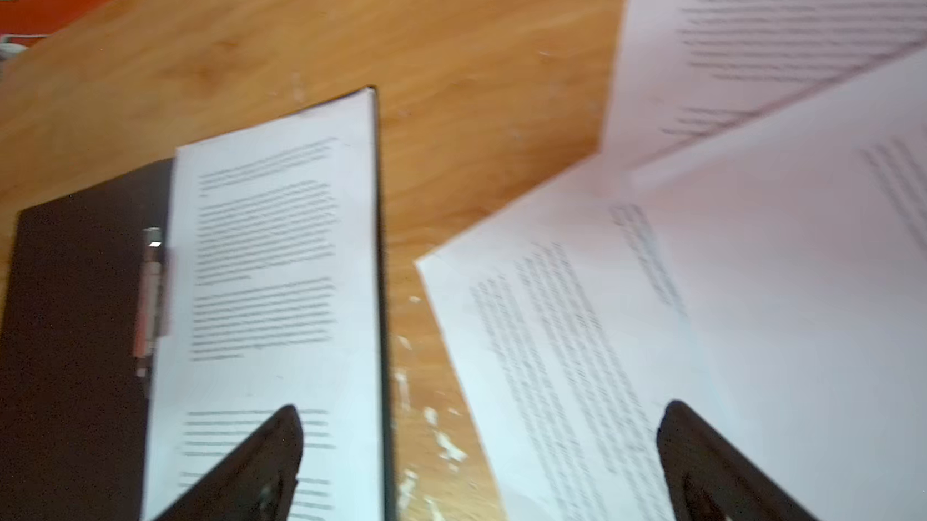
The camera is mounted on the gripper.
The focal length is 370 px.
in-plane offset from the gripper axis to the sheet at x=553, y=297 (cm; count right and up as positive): (+4.3, -5.2)
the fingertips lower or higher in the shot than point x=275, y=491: higher
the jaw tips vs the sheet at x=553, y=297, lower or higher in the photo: lower
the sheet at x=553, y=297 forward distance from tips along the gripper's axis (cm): 10.9
